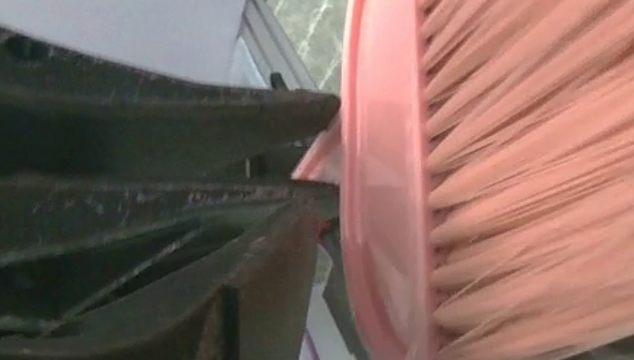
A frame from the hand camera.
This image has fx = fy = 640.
need distance the surface at x=589, y=160 to the surface at x=316, y=359
Reply in plain English.

They're about 51.8 cm apart.

Depth reading at the surface at x=316, y=359? Reply in plain English.

Estimated at 57.1 cm.

Measure how far the surface at x=403, y=174 and the surface at x=433, y=199 are from each other. Reply in plain English.

Roughly 1.3 cm.

Determine whether the surface at x=589, y=160 is positioned farther from the camera than the surface at x=72, y=161. Return a boolean.

False

Find the real distance, not the image one, between the surface at x=514, y=66 and the surface at x=72, y=161. Reply in plain English.

Approximately 11.7 cm.

Is the surface at x=563, y=357 located more distant from the camera compared to the surface at x=433, y=199? Return a boolean.

False

